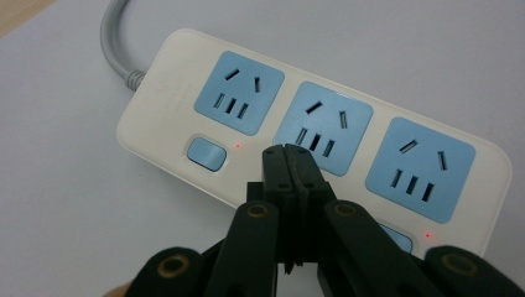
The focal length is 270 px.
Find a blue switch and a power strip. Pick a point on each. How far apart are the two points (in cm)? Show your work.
Blue switch: at (207, 154), depth ~ 12.1 cm
Power strip: at (224, 103), depth ~ 12.5 cm
Offset across the image ~ 2.5 cm
Depth offset = 12.5 - 12.1 = 0.4 cm
Total distance = sqrt(offset across the image**2 + depth offset**2) = sqrt(2.5**2 + 0.4**2) = 2.5 cm
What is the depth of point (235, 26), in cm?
16.9
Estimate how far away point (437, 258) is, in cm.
5.6
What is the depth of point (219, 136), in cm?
12.2
